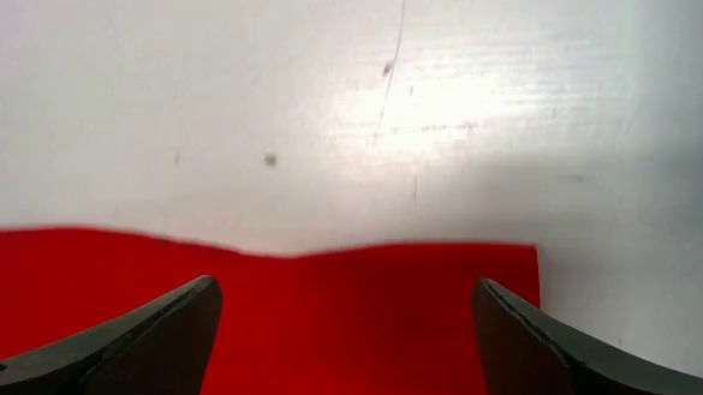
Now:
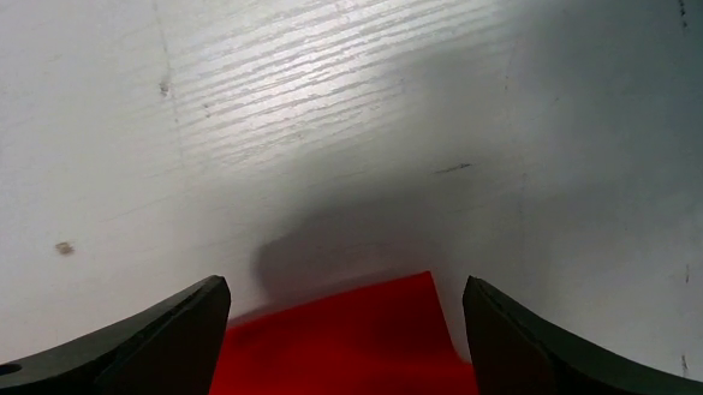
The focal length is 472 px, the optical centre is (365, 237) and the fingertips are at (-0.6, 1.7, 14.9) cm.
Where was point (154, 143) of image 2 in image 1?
[365, 106]
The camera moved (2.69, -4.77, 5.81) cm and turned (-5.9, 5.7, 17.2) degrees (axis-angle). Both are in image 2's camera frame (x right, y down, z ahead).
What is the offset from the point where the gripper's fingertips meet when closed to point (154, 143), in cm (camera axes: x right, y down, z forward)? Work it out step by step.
Same point in image 1: (365, 106)
Lens distortion: small
With the camera's turn undone = (365, 106) rotated by (5.9, -5.7, -17.2) degrees = (270, 65)
Shift in x = 270 − 154 = 116 px
Pixels from centre = 270 − 365 = -95 px
Depth = (focal length × move right − pixels from centre × move ahead) ÷ shift = (472 × 2.69 − (-95) × 5.81) ÷ 116 = (1269.68 − (-551.95)) ÷ 116 = 1821.63 ÷ 116 = 15.7 cm
Right of the camera = (x − centre x) × depth ÷ focal length = (154 − 365) × 15.7 ÷ 472 = -7.0 cm
Down from the camera = (y − centre y) × depth ÷ focal length = (143 − 237) × 15.7 ÷ 472 = -3.1 cm
From the fingertips = (right, down, depth) − fingertips = (-7.0, -3.1, 15.7) − (-0.6, 1.7, 14.9) = (-6.4, -4.8, 0.8) cm
Between the fingers? no
